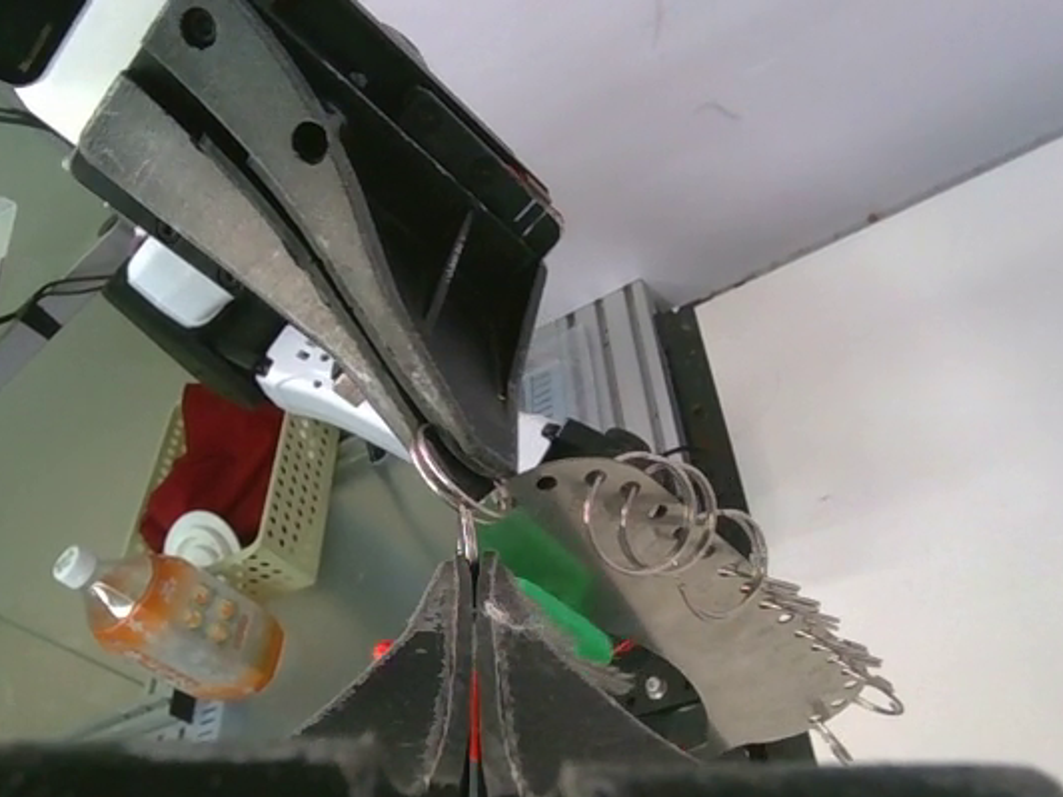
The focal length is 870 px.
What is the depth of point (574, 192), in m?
0.73
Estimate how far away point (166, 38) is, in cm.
17.5
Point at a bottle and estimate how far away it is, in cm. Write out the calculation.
Location: (174, 620)
Opposite edges: (59, 557), (273, 673)
Size in pixels = sqrt((273 - 59)^2 + (673 - 557)^2) = 243 px
Actual size: about 20.2 cm
Depth = focal length * actual size / size in pixels = 870 * 20.2 / 243 = 72.3 cm
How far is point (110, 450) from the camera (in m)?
1.27
